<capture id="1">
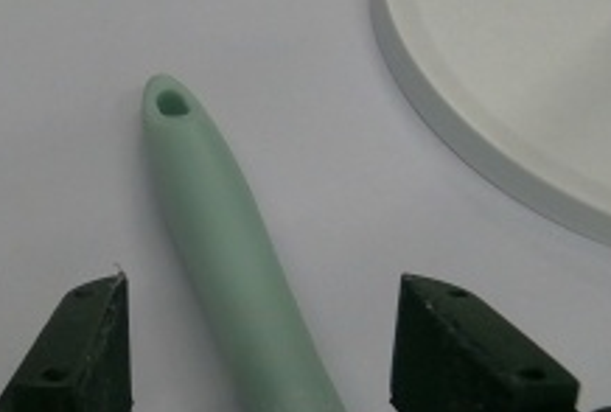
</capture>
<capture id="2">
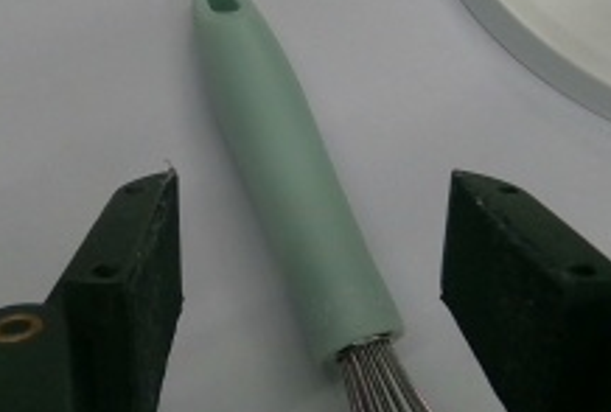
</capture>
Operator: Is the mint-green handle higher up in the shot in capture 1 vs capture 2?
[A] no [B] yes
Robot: A
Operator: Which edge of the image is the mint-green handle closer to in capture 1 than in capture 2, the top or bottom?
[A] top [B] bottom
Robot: B
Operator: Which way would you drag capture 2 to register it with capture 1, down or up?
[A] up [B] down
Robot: B
